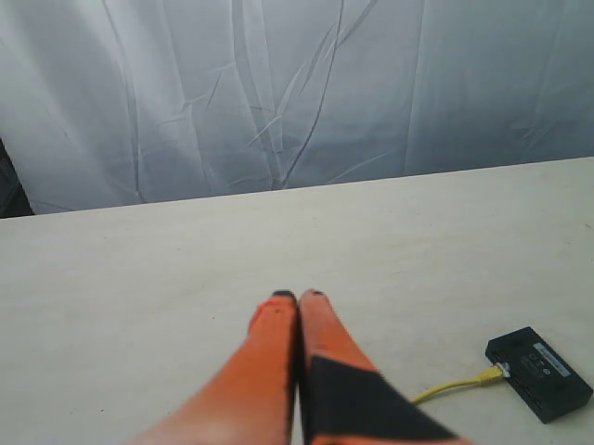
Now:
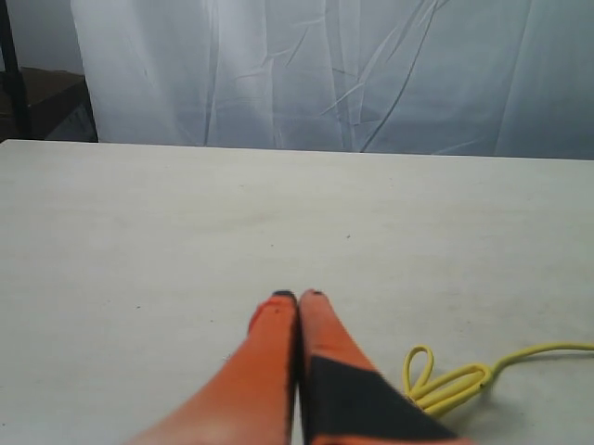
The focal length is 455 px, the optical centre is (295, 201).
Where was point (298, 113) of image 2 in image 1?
[223, 149]
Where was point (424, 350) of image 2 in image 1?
hidden
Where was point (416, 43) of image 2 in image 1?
[323, 76]
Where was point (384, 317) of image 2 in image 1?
hidden
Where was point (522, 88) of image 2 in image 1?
[422, 104]
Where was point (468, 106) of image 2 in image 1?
[377, 124]
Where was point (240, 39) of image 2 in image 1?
[156, 90]
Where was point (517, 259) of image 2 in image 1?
[419, 294]
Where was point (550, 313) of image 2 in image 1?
[444, 349]
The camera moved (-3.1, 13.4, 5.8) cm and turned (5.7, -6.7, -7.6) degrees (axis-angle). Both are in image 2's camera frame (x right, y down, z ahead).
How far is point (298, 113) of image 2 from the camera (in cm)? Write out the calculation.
In image 1: (223, 149)
Lens distortion: small
With the camera's turn undone = (223, 149) rotated by (-5.7, 6.7, 7.6) degrees = (281, 189)
Shift in y = 189 - 113 = 76 px
Pixels from centre = 189 - 201 = -12 px
Depth = (focal length * move down - pixels from centre * move ahead) / shift = (455 * 13.4 - (-12) * 5.8) / 76 = (6097 - (-69.6)) / 76 = 6166.6 / 76 = 81.1 cm
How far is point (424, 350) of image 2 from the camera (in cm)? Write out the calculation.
In image 1: hidden, so can't triangulate
Depth ≈ 34.3 cm
